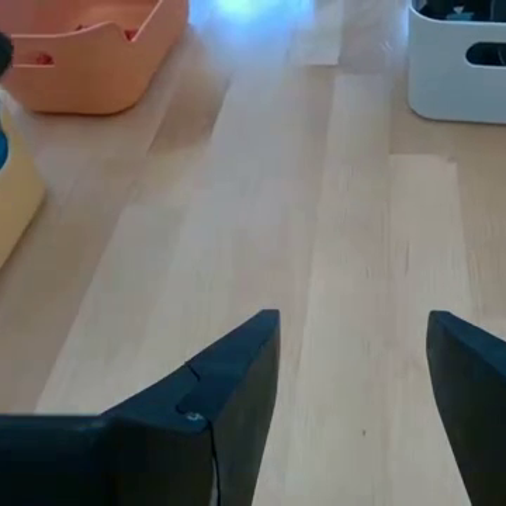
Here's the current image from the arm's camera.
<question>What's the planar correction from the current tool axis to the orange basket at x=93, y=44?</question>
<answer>Move 6.5 inches left and 3.5 inches up to align with the orange basket at x=93, y=44.</answer>
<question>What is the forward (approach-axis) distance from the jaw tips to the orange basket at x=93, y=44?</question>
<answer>Approximately 10.4 inches.</answer>
